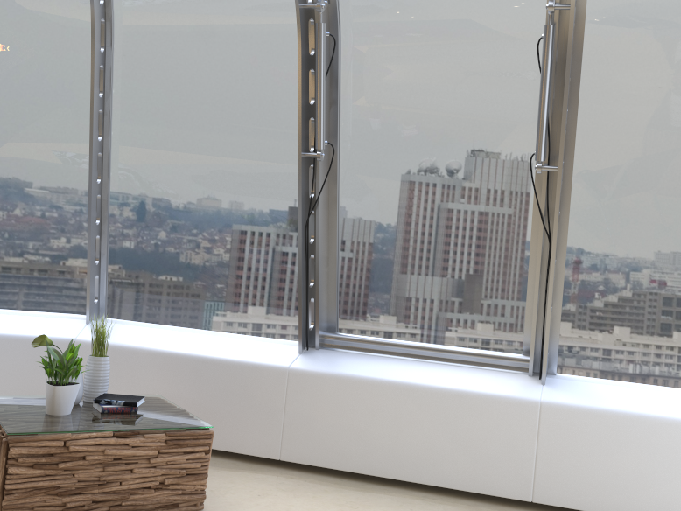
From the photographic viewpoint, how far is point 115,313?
582 cm

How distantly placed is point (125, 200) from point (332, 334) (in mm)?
1778

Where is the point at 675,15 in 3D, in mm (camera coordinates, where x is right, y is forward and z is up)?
(1833, 4166, 1316)

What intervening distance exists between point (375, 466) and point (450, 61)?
2.47 m

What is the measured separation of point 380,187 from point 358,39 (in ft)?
3.04

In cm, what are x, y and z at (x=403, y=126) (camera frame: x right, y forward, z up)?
(39, 481, 80)

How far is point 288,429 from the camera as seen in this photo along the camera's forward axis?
15.9 feet

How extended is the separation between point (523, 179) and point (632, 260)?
2.63ft

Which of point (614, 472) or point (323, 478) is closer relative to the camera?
point (614, 472)

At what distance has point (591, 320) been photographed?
15.5ft

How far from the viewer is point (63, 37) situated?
206 inches

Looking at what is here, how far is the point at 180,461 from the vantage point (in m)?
3.86

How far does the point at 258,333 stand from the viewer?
18.0 ft

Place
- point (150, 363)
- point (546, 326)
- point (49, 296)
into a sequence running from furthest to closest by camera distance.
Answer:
point (49, 296) → point (150, 363) → point (546, 326)

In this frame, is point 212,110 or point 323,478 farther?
point 212,110

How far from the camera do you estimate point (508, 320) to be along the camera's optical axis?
4902 millimetres

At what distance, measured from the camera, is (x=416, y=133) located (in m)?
4.80

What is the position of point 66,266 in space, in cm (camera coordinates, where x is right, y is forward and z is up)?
(-198, 570, -8)

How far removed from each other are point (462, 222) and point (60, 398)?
2.51 metres

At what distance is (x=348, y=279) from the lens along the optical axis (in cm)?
517

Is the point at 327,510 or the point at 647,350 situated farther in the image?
the point at 647,350

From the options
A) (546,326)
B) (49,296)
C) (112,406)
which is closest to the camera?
(112,406)

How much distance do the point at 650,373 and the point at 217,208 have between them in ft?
9.85
